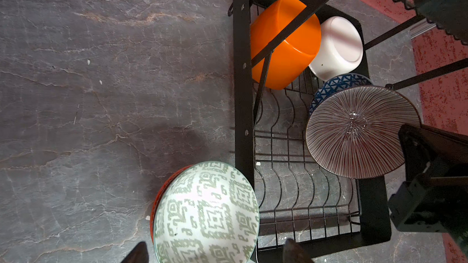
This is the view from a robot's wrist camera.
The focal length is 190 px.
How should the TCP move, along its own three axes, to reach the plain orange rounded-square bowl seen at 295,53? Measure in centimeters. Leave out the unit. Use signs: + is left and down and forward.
(-10.9, -7.3, 22.1)
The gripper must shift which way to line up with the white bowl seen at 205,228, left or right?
left
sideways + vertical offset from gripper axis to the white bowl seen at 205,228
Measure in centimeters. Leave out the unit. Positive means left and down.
(1.2, 9.8)
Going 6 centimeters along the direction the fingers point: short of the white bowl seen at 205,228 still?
yes
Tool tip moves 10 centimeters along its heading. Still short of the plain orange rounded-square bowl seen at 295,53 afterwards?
yes
